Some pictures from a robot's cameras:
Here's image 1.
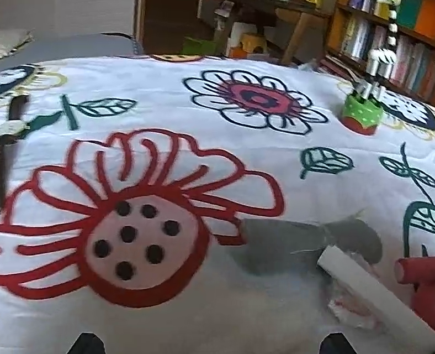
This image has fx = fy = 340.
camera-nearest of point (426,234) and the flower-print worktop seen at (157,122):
point (426,234)
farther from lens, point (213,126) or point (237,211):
point (213,126)
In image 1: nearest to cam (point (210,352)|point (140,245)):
point (210,352)
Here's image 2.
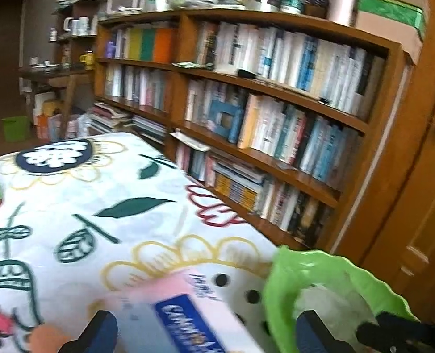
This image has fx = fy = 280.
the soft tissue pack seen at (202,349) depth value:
156 millimetres
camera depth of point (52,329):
159 millimetres
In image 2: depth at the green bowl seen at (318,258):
281 millimetres
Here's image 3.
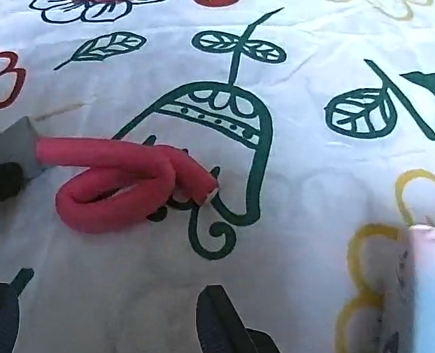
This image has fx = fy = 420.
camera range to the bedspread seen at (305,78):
271 millimetres
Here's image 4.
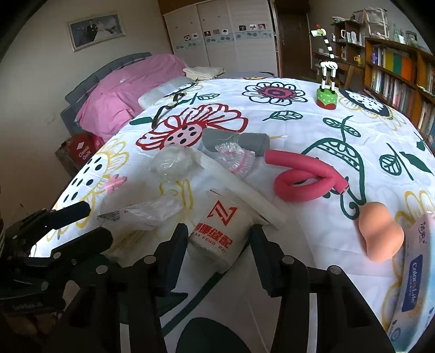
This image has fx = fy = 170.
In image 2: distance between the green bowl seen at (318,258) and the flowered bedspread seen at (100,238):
252 millimetres
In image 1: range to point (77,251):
173 millimetres
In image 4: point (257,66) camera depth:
2692 millimetres
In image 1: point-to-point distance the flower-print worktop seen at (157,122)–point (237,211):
124 millimetres
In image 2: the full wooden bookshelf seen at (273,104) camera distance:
937 millimetres
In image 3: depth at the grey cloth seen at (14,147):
210 millimetres
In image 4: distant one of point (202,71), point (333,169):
point (202,71)
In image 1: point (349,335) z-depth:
152 millimetres
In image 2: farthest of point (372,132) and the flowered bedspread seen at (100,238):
point (372,132)
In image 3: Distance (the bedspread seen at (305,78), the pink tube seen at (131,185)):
143 millimetres
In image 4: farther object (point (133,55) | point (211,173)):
point (133,55)
